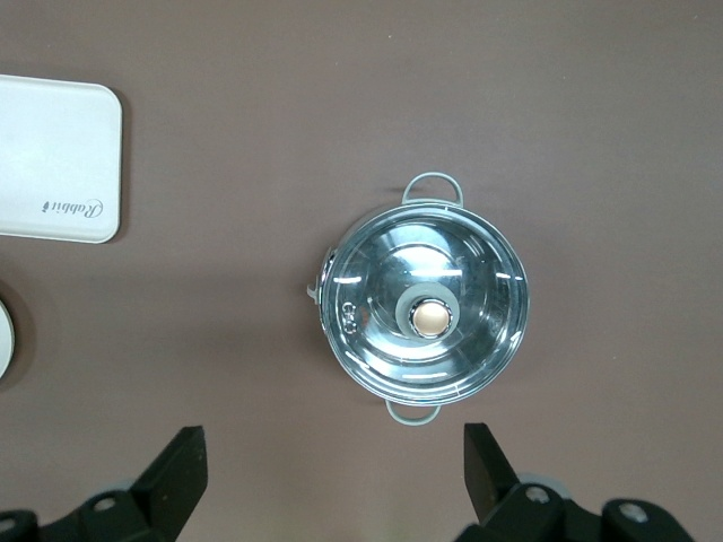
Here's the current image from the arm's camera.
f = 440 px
Checking the spot at column 471, row 267 against the spot at column 183, row 469, the one with less depth is the spot at column 183, row 469.
The range from the camera to the spot at column 531, row 339 is 0.643 m.
From the spot at column 249, row 486 to the spot at column 531, row 339 it is 0.487 m.
The camera's distance to the spot at column 170, row 55 comes out to 0.598 m.
Seen from the camera, the spot at column 148, row 121 lies at a depth of 0.609 m.
The z-distance from the camera to the spot at column 249, row 486 is 0.677 m.
In camera coordinates, the spot at column 192, row 437 has a depth of 0.144 m.
